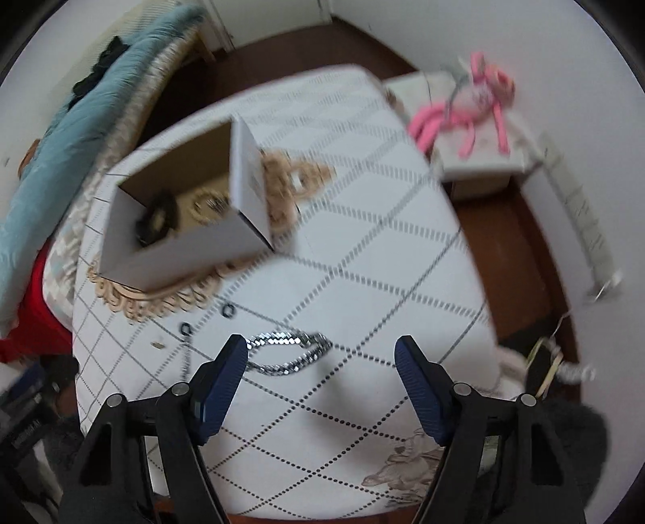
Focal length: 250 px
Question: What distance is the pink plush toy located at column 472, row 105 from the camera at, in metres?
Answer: 0.465

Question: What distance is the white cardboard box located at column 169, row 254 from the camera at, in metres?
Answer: 0.184

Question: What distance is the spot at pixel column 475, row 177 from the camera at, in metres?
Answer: 0.500

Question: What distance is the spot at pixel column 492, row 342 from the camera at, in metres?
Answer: 0.167

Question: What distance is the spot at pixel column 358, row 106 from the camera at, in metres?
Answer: 0.263

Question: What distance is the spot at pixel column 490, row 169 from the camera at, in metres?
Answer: 0.472

